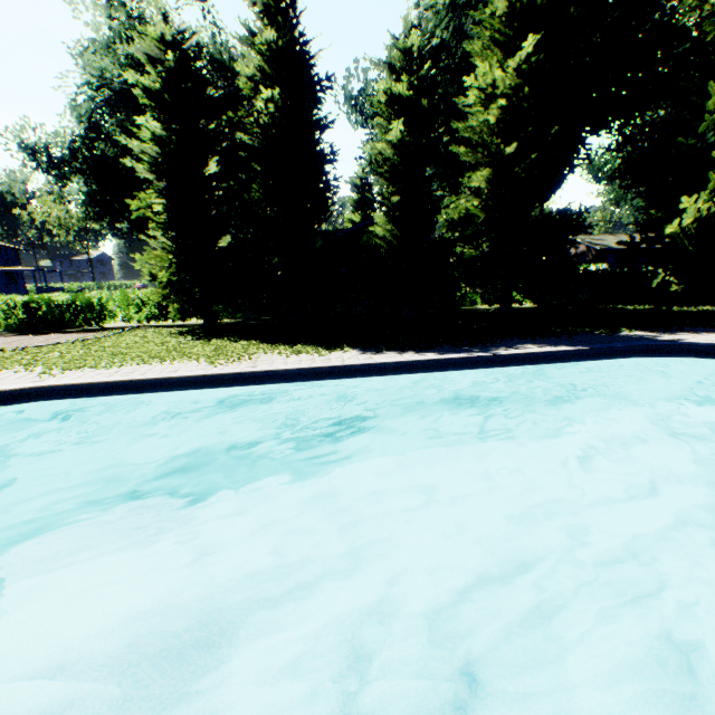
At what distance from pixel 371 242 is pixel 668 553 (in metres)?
15.6

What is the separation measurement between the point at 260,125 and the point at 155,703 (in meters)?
16.3

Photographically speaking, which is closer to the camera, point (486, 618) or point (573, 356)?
point (486, 618)

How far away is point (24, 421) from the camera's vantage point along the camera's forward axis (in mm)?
8195

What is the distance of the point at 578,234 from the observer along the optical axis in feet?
54.2

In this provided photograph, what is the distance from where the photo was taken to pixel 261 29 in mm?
14188

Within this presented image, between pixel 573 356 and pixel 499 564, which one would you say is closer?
pixel 499 564

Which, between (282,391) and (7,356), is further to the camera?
(7,356)

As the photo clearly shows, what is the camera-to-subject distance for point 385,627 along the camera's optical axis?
16.3 feet

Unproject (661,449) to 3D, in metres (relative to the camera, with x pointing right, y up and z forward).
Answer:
(7.29, -2.21, 8.56)

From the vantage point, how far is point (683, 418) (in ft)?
32.7

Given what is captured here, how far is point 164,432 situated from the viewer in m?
8.81

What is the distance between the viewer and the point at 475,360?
9516 millimetres

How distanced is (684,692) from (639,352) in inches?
336

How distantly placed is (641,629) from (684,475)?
4487 mm

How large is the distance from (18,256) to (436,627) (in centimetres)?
8034

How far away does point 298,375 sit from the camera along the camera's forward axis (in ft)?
29.4

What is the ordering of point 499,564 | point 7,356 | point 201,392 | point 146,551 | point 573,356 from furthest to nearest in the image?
point 7,356, point 573,356, point 201,392, point 146,551, point 499,564

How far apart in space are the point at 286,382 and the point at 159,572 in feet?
14.7

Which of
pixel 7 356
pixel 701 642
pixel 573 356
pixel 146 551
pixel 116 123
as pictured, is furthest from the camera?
pixel 116 123

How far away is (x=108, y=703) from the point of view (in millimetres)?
4352

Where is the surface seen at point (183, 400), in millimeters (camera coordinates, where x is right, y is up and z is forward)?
(-4229, -1047, 8703)

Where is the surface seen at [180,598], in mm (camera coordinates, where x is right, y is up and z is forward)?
(-2836, -3856, 5727)
